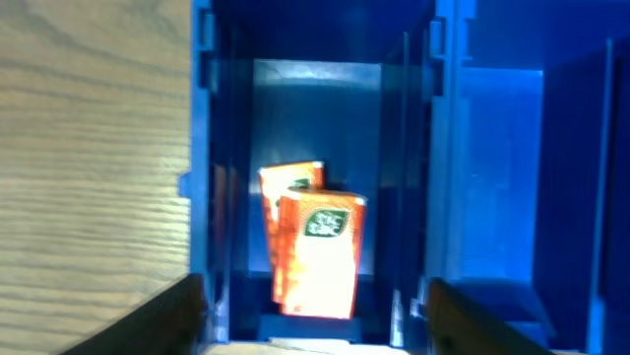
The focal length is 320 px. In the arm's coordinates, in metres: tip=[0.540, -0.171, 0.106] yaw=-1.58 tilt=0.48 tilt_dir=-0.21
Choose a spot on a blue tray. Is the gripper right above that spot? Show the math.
Blue tray: at (492, 177)
Spot straight below the gripper: (303, 252)
Gap right in the picture ≈ 0.122 m
Gap up in the picture ≈ 0.038 m
Picture right, in the arm's axes = (cos(yaw), sin(yaw)) = (cos(-1.58), sin(-1.58)) = (-0.009, -1.000)
Picture up, in the arm's axes = (-sin(yaw), cos(yaw)) = (1.000, -0.009)
Move = gap right × picture right + gap up × picture up = 0.122 × (-0.009, -1.000) + 0.038 × (1.000, -0.009) = (0.037, -0.122) m
Target = tip + move = (0.540, -0.171) + (0.037, -0.122) = (0.577, -0.293) m
Distance to move = √(0.037² + (-0.122)²) = 0.127 m
Lined up (within 0.02 m)? 0.127 ≥ 0.02, so no
